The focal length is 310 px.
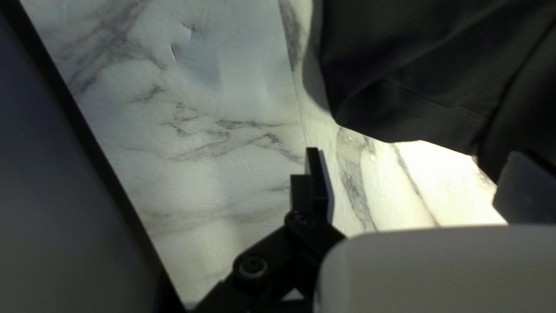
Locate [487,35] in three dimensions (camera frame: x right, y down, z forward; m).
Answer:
(0.121, -0.075, 0.183)

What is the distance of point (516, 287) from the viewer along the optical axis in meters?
0.063

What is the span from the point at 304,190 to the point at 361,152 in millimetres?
123

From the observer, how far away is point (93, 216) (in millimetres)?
260

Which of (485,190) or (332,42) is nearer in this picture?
(332,42)

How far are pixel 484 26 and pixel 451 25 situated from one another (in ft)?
0.065

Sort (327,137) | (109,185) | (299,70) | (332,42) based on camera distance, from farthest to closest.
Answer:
(109,185) > (327,137) > (299,70) > (332,42)

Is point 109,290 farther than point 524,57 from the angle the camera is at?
Yes

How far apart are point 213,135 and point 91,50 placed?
0.315 feet

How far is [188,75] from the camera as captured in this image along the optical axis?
0.694 feet

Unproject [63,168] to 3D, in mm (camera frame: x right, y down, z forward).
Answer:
(-163, 4, 237)

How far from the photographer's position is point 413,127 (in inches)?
8.07

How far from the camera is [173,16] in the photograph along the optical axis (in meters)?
0.194

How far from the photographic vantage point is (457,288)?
0.064 meters

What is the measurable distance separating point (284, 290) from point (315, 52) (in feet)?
0.499

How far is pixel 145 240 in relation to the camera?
293 millimetres

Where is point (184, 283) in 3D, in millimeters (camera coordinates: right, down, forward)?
(-96, 120, 316)

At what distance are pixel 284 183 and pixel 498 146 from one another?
15.2cm

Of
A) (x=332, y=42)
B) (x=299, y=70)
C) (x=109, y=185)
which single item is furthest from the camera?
(x=109, y=185)

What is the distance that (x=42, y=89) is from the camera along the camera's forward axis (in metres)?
0.220

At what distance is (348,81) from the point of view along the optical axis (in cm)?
19.3

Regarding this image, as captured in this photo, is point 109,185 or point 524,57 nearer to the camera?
point 524,57

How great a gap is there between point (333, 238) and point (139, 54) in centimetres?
18.2
